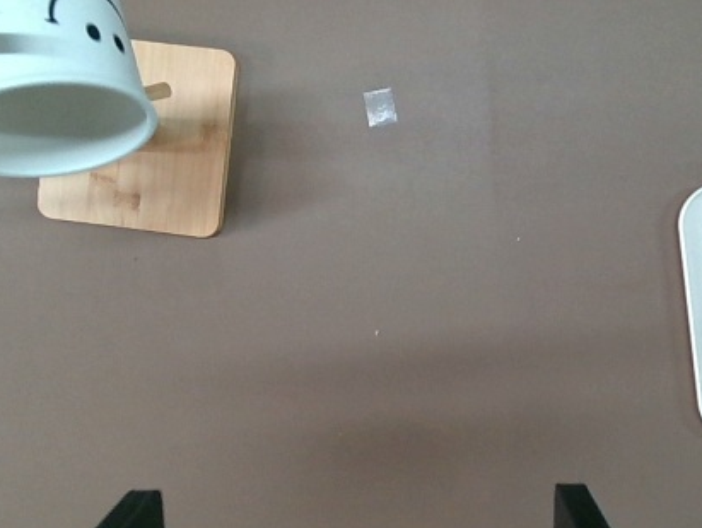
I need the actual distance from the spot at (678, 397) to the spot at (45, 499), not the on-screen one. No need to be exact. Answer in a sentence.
My estimate is 56 cm.

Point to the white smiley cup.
(31, 58)

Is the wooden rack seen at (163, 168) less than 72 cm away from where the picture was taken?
yes

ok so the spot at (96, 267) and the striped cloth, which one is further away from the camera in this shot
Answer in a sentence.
I can't tell, because I don't see any striped cloth.

